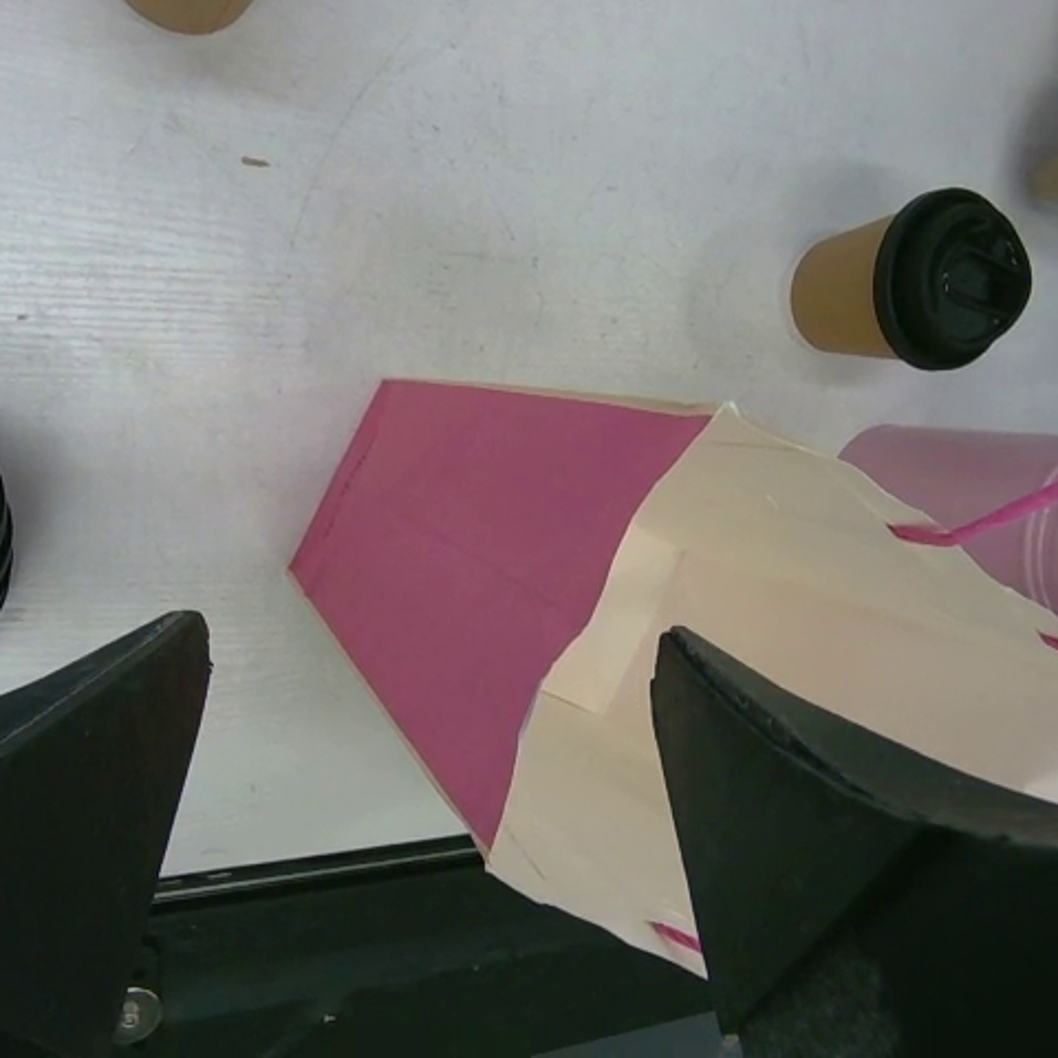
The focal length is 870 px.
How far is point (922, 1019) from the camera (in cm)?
6.5
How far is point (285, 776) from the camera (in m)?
0.447
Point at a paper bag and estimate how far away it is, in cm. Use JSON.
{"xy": [508, 545], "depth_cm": 23.5}
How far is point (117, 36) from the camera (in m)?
0.365
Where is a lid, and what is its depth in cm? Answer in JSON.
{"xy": [953, 281], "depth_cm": 42.1}
